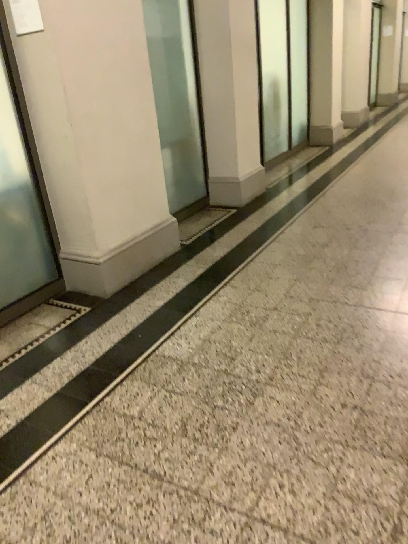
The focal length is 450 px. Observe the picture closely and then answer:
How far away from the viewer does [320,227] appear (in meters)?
3.57

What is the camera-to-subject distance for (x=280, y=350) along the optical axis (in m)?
2.14

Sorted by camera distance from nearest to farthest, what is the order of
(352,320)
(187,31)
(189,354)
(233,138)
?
(189,354)
(352,320)
(187,31)
(233,138)

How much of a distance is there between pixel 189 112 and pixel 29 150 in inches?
73.7

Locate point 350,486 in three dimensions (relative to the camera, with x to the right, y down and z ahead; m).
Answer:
(0.47, 0.70, 1.44)

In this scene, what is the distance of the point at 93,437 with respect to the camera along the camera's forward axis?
1.74 meters

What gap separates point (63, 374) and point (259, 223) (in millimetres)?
2195

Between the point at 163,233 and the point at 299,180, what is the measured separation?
2172 mm

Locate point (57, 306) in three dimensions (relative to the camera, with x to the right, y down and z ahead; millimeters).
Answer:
(-902, 247, 2797)

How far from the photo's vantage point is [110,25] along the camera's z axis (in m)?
2.69

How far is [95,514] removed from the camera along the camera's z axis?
1436 mm

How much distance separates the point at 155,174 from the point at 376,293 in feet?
5.62

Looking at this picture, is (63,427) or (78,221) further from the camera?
(78,221)

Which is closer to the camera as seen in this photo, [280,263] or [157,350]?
[157,350]

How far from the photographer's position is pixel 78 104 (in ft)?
8.40

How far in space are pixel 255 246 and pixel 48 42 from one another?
1.85 metres

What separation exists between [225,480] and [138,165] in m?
2.17

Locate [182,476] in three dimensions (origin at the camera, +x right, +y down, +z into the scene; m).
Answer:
(-0.07, 0.71, 1.54)

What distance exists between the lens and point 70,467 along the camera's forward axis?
5.30 feet

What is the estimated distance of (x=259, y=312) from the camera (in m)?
2.48

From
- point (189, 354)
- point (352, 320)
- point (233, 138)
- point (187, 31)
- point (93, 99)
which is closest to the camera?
point (189, 354)

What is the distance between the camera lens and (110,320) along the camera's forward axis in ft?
8.37
